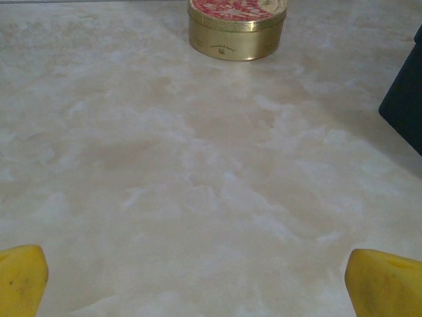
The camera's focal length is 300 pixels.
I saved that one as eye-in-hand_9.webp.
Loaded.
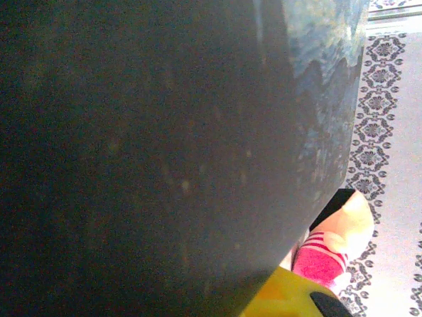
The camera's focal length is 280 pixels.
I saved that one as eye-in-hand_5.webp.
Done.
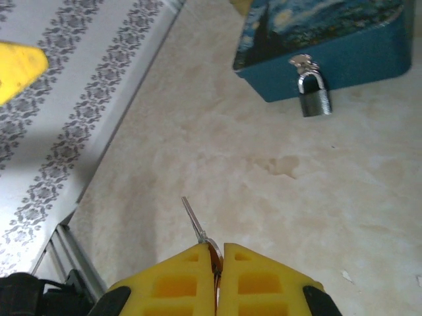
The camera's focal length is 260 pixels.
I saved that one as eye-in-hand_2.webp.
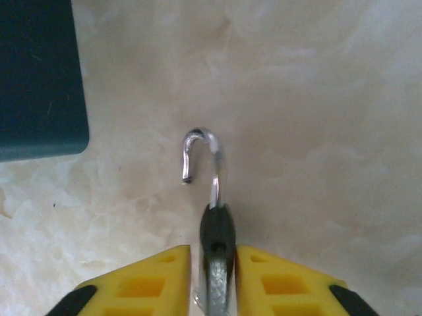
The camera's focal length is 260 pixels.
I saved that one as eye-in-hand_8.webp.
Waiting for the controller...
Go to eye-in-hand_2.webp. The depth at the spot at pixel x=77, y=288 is 464 mm.
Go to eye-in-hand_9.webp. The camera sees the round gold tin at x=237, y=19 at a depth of 270 mm.
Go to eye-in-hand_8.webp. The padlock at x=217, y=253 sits 84 mm from the camera.
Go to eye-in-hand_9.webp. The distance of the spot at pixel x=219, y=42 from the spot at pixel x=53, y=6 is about 247 mm.
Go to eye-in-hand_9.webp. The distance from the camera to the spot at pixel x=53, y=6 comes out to 373 mm.
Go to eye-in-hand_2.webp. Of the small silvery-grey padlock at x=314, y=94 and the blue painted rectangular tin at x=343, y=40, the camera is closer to the blue painted rectangular tin.
